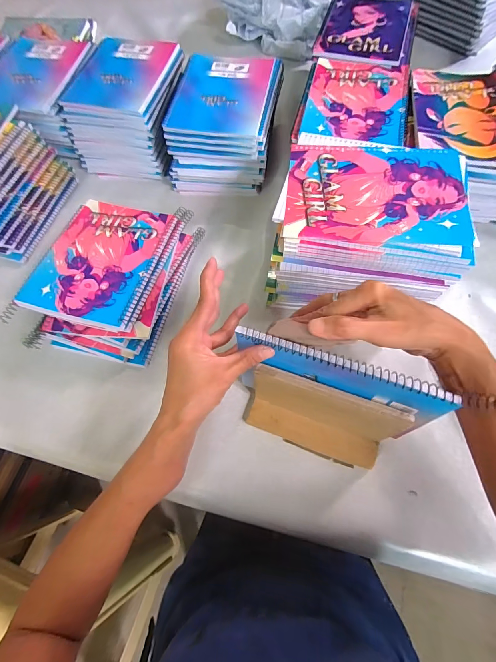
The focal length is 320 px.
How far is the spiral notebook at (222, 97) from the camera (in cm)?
51.6
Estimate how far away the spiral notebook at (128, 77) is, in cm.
56.4
